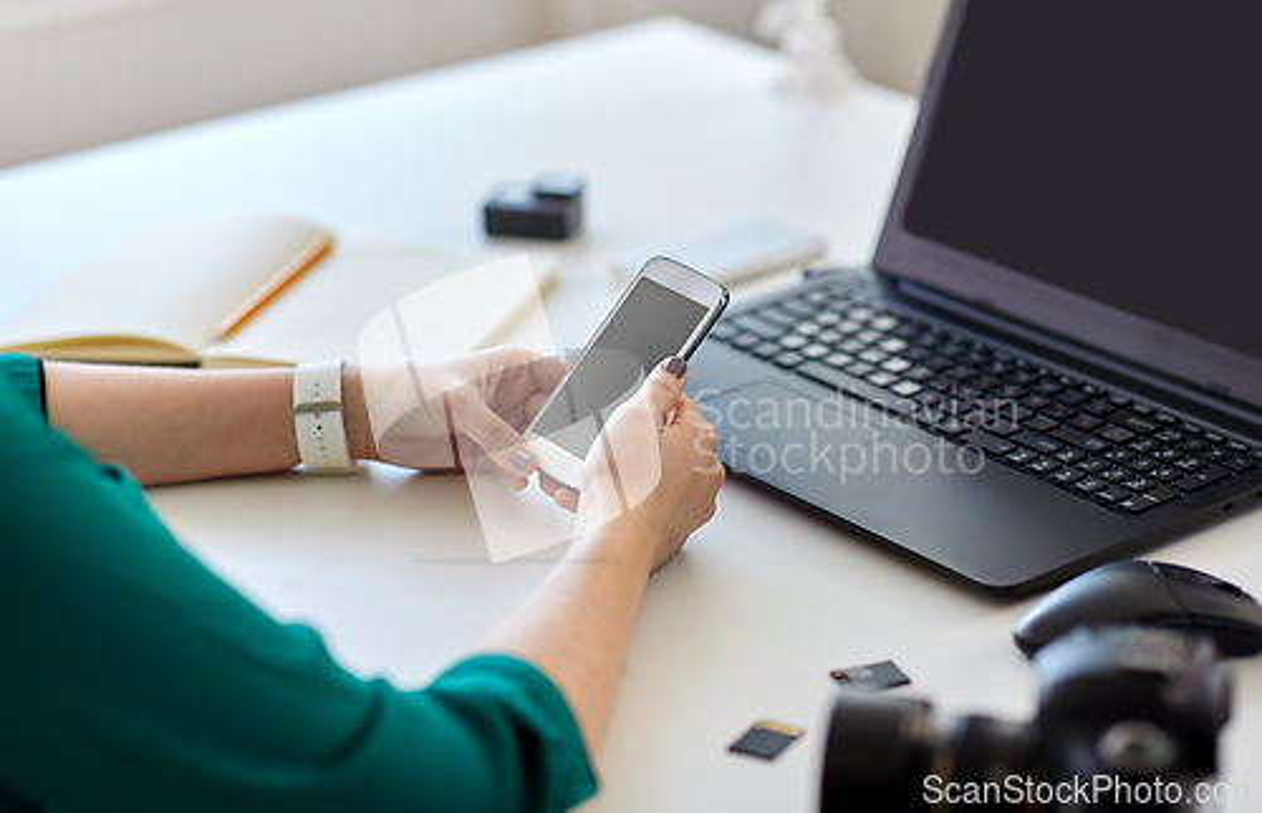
Which is nearer to the camera, would you say: the smartphone at 624,359 or the pen at 276,284? Answer in JSON.
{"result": "smartphone"}
Estimate how far from the lens the memory card at 872,677 is. I need it in m. Answer in JSON.
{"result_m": 0.778}
Range to the wristwatch at 321,420, in m? Answer in JSON.
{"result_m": 0.921}
What is the depth value of the spot at 967,556, in m? Answer in JSON.
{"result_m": 0.825}
How far do you reckon the wristwatch at 321,420 is from the pen at 276,284, in m? Answer in JSON.
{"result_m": 0.203}
Estimate the distance that separates the smartphone at 624,359 and the spot at 3,587. I need it in m. Answer in JSON.
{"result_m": 0.335}
Give the depth of the spot at 513,306 relative to the camera. I need it in m. Answer in JSON.
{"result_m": 1.062}
Distance of the spot at 3,587 from the lens, in m? Answer in JSON.
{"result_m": 0.653}
